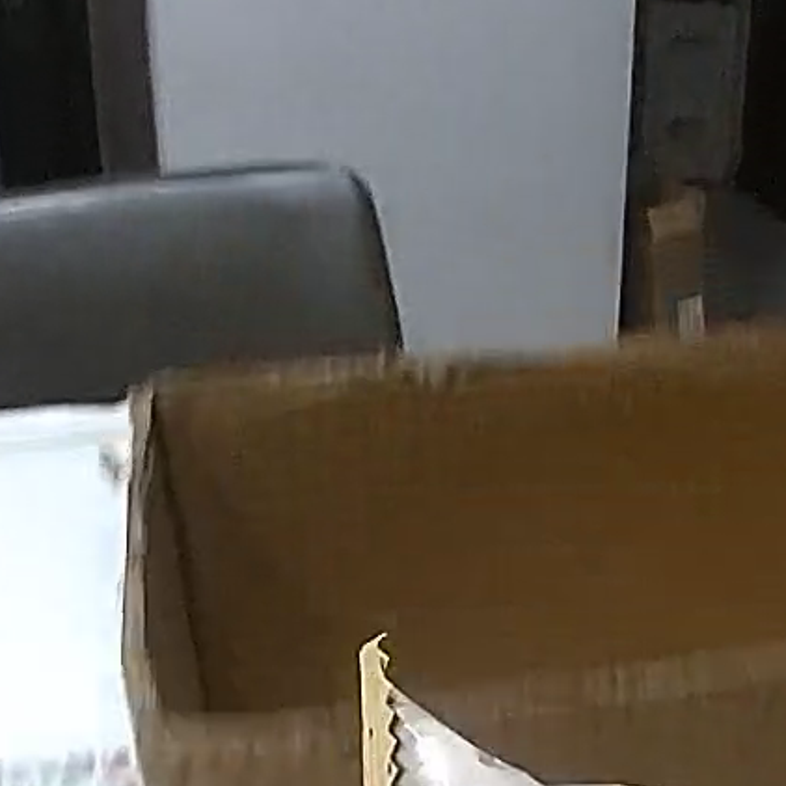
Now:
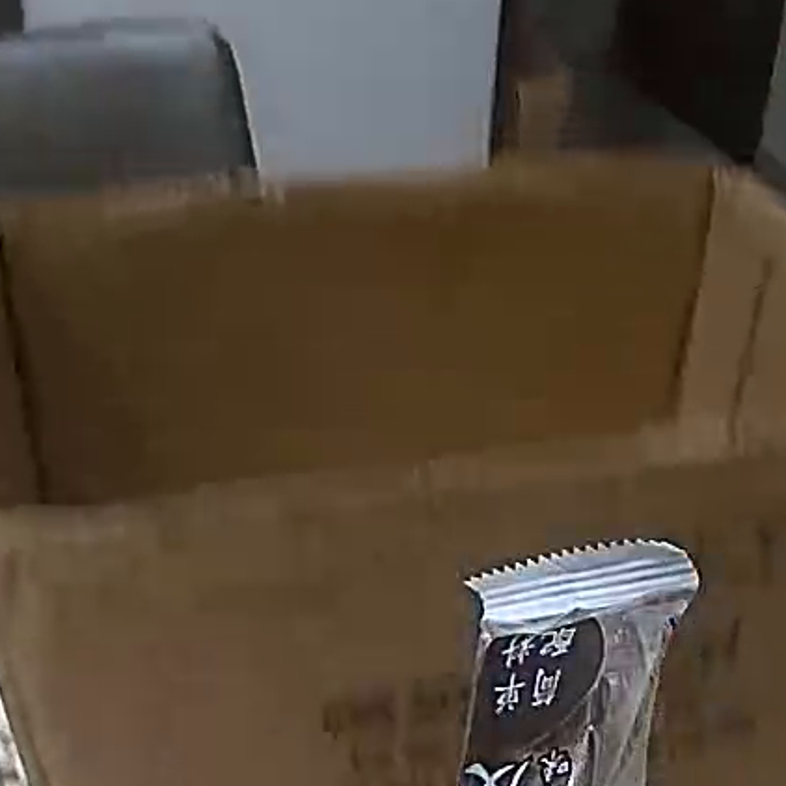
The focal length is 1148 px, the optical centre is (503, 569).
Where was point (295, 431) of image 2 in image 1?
[449, 599]
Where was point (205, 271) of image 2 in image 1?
[362, 446]
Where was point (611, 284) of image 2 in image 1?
[760, 452]
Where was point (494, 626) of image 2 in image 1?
moved
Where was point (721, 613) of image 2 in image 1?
out of view
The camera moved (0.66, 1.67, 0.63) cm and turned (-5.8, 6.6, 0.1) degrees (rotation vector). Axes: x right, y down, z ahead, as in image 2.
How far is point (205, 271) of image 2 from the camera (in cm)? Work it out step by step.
Match in image 1: (362, 446)
Lens distortion: too large to triangulate
Depth by eye ≈ 31.7 cm
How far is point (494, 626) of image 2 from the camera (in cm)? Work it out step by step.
Match in image 1: it moved, so can't triangulate
Depth by eye ≈ 13.4 cm
